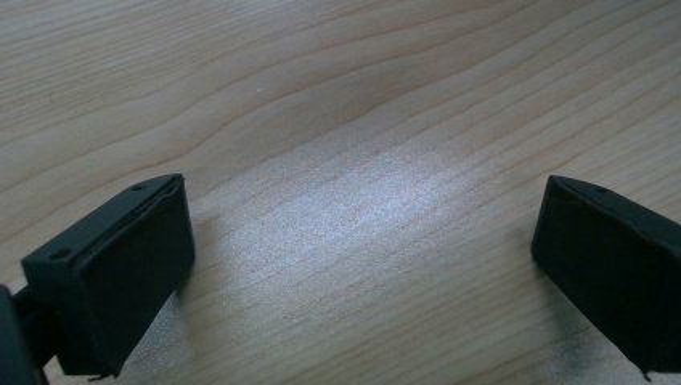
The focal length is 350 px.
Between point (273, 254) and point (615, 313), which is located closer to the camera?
point (615, 313)

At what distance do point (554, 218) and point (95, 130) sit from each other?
13.4 centimetres

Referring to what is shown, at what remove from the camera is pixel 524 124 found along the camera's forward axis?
114 millimetres

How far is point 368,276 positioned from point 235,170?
5.1cm

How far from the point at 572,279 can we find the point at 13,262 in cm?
14.1

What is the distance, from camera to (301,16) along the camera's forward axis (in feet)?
0.43

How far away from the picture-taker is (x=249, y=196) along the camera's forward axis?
0.10 metres

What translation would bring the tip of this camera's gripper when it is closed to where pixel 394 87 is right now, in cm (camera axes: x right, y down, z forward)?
(0.8, -3.8, 0.8)

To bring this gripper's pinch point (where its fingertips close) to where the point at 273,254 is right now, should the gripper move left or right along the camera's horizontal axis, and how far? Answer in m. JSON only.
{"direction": "left", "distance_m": 0.028}

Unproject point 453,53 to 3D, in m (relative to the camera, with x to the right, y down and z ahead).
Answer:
(0.041, -0.050, 0.126)

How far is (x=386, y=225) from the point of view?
100 millimetres

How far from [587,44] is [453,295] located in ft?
0.36

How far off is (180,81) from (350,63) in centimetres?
5.9

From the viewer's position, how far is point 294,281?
0.307ft

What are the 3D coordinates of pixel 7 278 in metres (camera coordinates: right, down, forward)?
(-0.090, 0.023, 0.093)

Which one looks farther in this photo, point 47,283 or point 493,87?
point 493,87

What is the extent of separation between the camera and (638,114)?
0.383 feet

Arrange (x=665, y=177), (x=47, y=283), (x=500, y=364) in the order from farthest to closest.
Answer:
(x=665, y=177) > (x=500, y=364) > (x=47, y=283)

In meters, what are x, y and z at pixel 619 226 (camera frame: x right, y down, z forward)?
(0.051, 0.006, 0.063)

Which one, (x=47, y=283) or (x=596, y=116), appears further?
(x=596, y=116)

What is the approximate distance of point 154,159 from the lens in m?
0.11

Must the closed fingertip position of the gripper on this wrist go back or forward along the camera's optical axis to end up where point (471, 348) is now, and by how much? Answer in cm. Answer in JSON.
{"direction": "back", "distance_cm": 2.4}

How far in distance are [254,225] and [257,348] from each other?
3.3cm

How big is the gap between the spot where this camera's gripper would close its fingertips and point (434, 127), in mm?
31

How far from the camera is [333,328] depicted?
0.09 metres

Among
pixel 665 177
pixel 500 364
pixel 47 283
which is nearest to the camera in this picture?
pixel 47 283

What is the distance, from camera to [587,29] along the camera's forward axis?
131 mm
